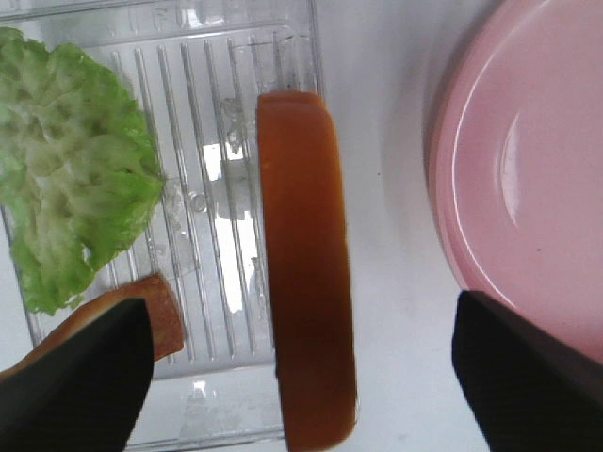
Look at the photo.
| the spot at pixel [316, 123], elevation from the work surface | 12 centimeters |
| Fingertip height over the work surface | 12 centimeters |
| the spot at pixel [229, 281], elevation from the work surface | 0 centimeters |
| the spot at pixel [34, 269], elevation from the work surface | 6 centimeters |
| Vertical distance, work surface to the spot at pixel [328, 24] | 0 centimeters |
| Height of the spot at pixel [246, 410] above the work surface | 3 centimeters |
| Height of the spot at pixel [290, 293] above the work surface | 14 centimeters |
